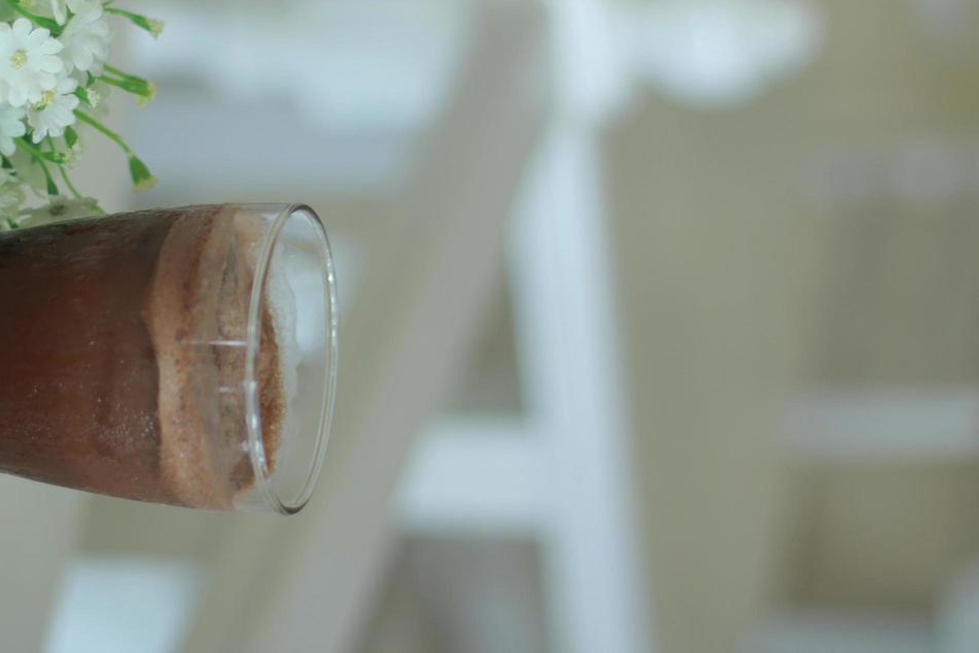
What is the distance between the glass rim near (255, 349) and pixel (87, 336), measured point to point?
Around 3.7 centimetres.
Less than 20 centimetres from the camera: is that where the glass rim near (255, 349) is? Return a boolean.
False
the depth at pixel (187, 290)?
I'd estimate 46.9 centimetres.
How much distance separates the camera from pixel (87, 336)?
Approximately 47.5 centimetres.
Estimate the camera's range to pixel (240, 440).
The depth is 46.9 centimetres.
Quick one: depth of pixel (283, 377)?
Around 48.3 centimetres.
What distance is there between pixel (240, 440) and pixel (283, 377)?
2.1 centimetres or so.
